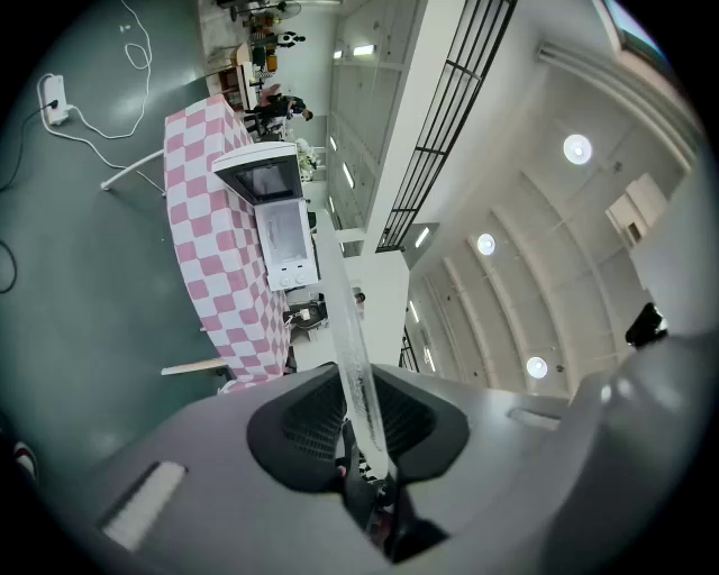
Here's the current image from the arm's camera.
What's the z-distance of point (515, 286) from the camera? I'd estimate 290.0cm.
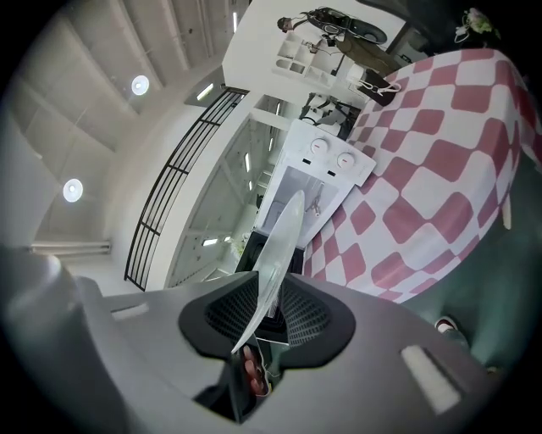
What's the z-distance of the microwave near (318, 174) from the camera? I'd estimate 34.6cm.
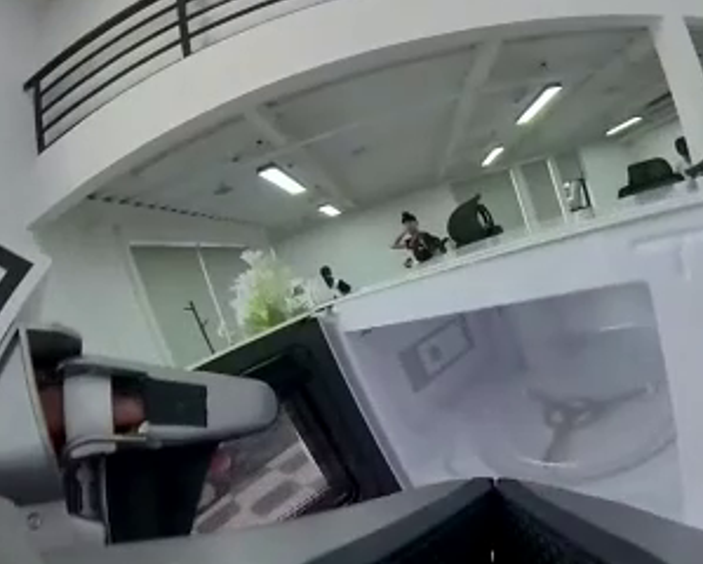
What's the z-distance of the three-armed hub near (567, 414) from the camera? I'd estimate 32.8cm.
